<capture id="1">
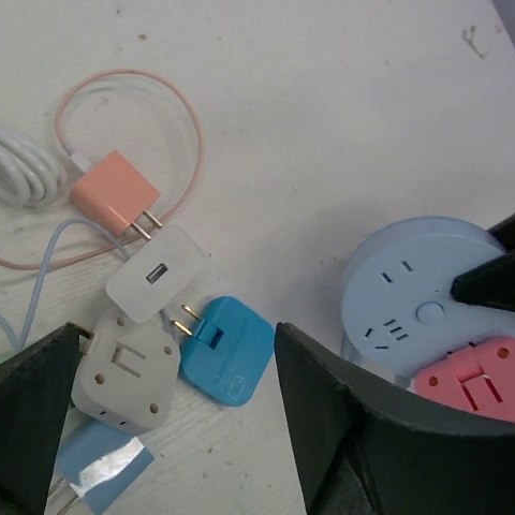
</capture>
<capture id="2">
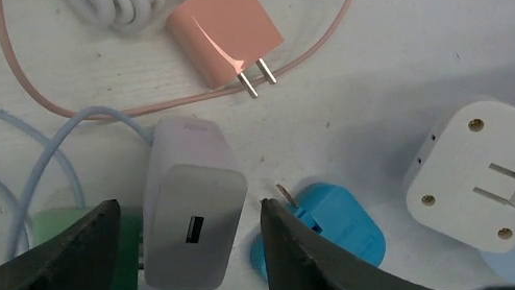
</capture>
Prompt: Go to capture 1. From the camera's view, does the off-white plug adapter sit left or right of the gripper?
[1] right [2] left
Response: 2

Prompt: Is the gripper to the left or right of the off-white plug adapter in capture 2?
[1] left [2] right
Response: 1

